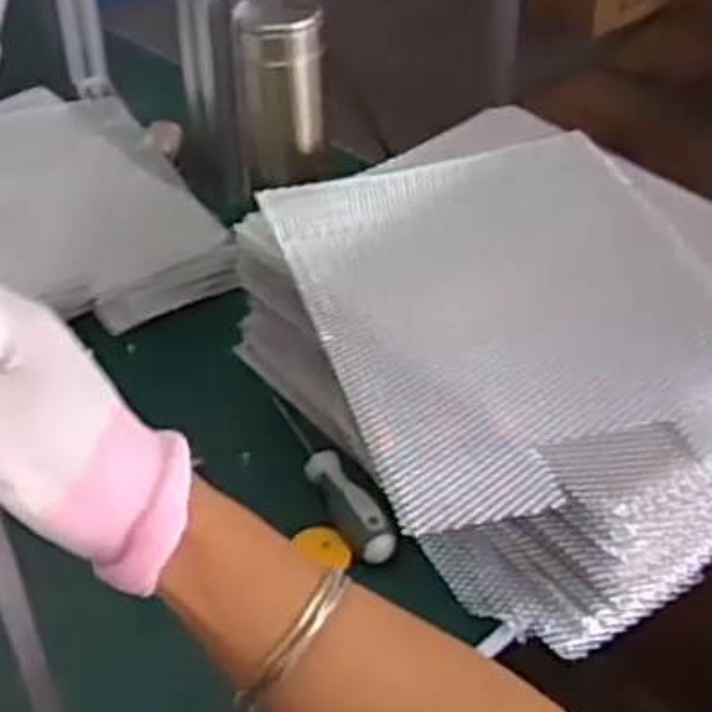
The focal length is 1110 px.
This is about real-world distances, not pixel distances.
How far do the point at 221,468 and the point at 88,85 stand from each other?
52.3cm

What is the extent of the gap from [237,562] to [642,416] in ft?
0.959

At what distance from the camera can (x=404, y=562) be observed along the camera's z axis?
657mm

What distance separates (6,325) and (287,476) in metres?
0.393

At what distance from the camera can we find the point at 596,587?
1.985ft

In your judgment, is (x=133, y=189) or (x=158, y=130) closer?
(x=133, y=189)

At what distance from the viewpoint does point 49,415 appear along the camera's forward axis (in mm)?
343

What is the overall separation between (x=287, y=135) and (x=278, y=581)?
550 millimetres

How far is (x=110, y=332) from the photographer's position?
2.750 ft

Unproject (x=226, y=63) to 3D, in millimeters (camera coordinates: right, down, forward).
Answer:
(-105, -238, 884)

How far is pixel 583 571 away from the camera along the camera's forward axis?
0.600 metres

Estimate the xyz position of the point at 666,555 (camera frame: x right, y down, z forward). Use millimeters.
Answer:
(162, 104, 605)

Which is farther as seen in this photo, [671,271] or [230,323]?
[230,323]

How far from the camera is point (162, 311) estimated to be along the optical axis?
2.774 feet

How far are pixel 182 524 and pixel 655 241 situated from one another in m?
0.463

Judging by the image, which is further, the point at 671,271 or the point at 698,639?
the point at 698,639

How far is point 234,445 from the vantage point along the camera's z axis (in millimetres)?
747

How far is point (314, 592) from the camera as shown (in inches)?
15.15

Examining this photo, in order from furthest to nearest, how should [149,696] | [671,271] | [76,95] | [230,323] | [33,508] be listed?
[76,95] > [230,323] > [671,271] > [149,696] > [33,508]

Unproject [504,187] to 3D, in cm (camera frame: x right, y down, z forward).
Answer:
(10.1, -11.5, 75.9)

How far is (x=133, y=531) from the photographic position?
357mm

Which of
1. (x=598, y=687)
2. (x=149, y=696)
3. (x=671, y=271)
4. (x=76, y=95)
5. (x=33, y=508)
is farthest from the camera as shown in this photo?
(x=76, y=95)
